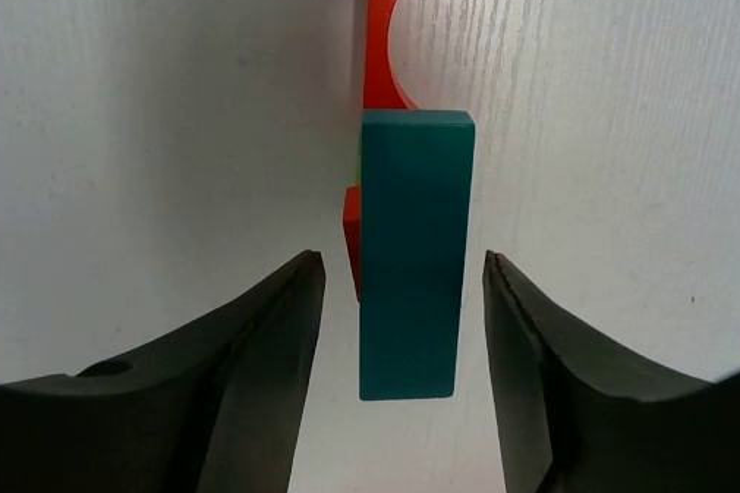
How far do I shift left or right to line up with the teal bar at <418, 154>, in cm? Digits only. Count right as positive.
+0.4

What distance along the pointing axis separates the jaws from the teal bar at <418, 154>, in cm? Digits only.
0.6

